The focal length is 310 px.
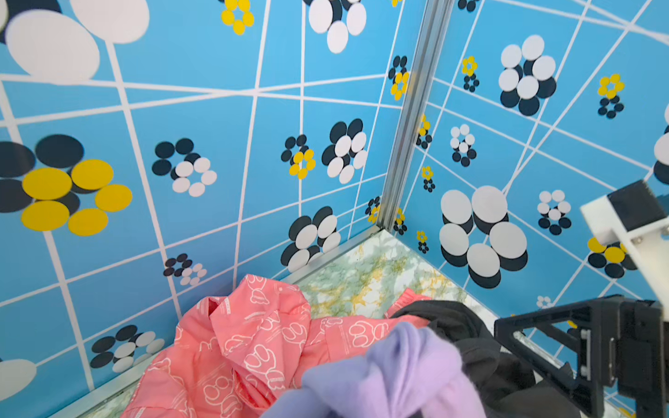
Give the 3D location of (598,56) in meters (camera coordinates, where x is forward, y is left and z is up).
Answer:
(0.416, -0.400, 0.217)

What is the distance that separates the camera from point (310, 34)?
441mm

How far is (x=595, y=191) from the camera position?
468 millimetres

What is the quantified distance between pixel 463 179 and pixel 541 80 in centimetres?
22.5

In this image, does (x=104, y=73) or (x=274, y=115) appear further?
(x=274, y=115)

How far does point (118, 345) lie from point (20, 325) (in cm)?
11.7

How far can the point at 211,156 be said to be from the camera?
438 mm

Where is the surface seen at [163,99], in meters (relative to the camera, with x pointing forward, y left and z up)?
(0.369, 0.181, 0.112)

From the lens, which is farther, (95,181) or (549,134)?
(549,134)

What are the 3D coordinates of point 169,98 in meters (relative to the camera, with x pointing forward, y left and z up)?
(0.372, 0.177, 0.114)

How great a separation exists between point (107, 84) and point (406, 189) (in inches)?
23.47

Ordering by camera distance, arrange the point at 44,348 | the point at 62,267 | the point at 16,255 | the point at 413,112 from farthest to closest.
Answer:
the point at 413,112 > the point at 44,348 > the point at 62,267 > the point at 16,255

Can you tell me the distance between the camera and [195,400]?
17.62 inches

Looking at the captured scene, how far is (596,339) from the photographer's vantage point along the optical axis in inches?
6.94

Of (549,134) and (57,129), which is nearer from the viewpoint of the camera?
(57,129)

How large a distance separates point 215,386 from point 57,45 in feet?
1.32

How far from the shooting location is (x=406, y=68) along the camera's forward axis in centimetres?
60.9

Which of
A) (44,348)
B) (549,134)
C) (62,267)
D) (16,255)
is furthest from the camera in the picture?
(549,134)

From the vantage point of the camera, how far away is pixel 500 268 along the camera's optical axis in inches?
25.19

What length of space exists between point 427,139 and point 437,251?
26.7 cm

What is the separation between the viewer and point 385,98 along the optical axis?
61.3 cm

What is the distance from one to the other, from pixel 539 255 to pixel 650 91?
309mm

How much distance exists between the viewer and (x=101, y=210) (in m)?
0.39
